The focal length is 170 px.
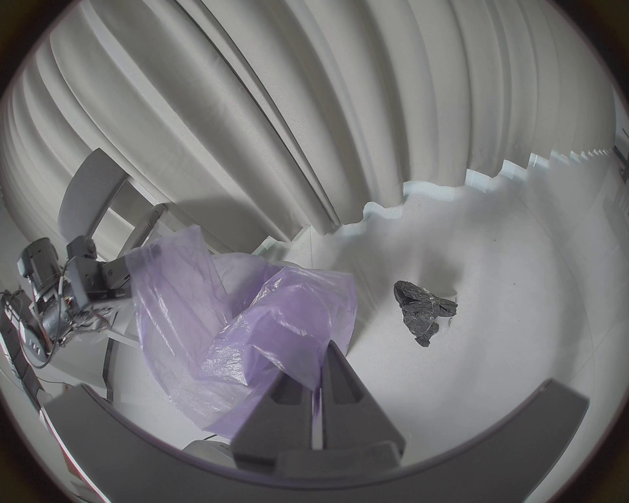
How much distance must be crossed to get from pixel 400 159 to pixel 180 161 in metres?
0.70

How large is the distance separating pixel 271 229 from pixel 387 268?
42.0 centimetres

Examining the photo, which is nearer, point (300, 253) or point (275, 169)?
point (275, 169)

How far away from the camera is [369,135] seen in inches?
13.91

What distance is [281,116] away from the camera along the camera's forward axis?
307mm

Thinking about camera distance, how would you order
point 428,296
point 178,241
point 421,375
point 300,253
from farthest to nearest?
point 300,253 > point 421,375 > point 428,296 > point 178,241

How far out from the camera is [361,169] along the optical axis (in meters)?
0.47

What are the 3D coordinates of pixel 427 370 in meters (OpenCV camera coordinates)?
(0.249, 0.260, 0.281)

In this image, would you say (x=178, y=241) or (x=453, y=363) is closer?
(x=178, y=241)

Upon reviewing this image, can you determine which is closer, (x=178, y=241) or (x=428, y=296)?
(x=178, y=241)

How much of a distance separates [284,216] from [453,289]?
564 mm

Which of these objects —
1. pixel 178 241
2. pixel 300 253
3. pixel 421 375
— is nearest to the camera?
pixel 178 241

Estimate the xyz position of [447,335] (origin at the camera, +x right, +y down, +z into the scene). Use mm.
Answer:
(303, 190, 299)

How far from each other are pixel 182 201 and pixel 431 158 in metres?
0.80

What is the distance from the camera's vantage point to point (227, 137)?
0.37 m

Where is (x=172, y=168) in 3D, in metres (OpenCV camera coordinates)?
(-0.438, -0.260, 0.395)

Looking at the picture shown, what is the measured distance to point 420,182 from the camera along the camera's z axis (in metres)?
0.56

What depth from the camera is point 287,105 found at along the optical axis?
0.927ft

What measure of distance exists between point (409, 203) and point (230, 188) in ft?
2.00

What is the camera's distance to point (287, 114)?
29.9 cm

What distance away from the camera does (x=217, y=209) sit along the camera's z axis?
55.1 cm

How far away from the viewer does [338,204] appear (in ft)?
1.65

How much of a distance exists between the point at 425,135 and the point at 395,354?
57.5cm
